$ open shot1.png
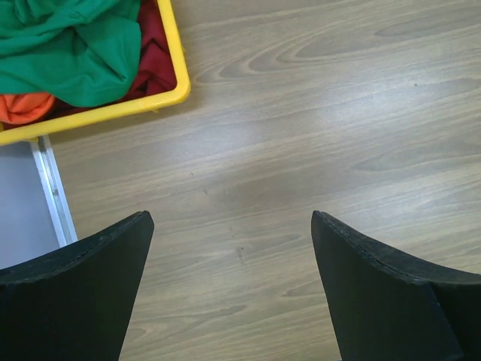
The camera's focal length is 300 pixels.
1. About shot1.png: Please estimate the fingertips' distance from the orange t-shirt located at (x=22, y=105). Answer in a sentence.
The distance separating the orange t-shirt located at (x=22, y=105) from the fingertips is 250 mm.
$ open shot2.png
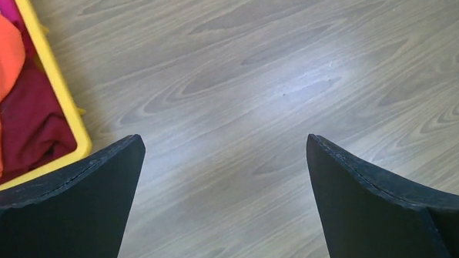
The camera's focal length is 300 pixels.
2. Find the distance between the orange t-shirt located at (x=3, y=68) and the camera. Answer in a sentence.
The image puts the orange t-shirt located at (x=3, y=68) at a depth of 337 mm.
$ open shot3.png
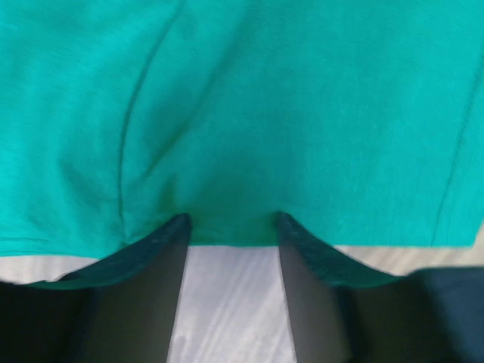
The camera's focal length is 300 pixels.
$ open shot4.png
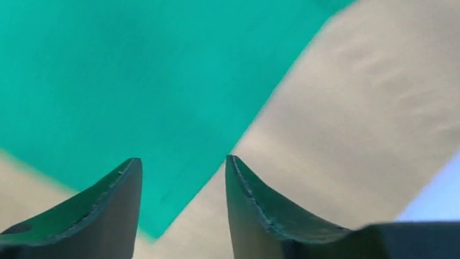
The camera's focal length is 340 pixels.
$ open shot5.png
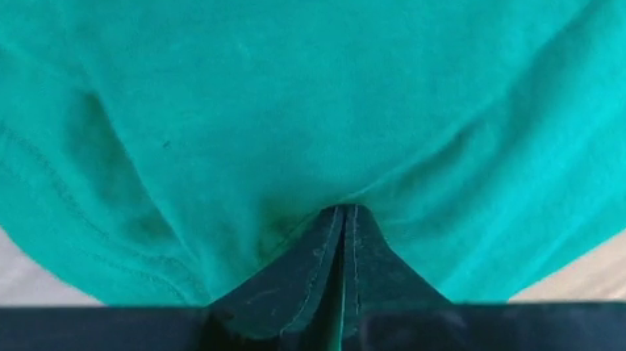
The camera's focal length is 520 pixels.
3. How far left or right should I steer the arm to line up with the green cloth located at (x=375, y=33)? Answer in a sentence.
The horizontal offset in the image from the tool tip to the green cloth located at (x=375, y=33) is 8 mm to the right.
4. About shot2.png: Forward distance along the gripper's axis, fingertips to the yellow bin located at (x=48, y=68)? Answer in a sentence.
Along the gripper's pointing direction, the yellow bin located at (x=48, y=68) lies ahead of the fingertips by 173 mm.
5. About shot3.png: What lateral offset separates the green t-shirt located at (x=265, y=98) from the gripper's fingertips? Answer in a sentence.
The side offset from the fingertips to the green t-shirt located at (x=265, y=98) works out to 15 mm to the right.
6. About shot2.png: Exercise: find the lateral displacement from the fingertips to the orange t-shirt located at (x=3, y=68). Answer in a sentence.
Lining my fingers up with the orange t-shirt located at (x=3, y=68) takes a sideways move of 257 mm to the left.
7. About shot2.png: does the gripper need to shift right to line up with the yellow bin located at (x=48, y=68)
No
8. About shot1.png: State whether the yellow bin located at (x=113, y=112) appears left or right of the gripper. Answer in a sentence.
To center on the yellow bin located at (x=113, y=112), the arm must translate left.
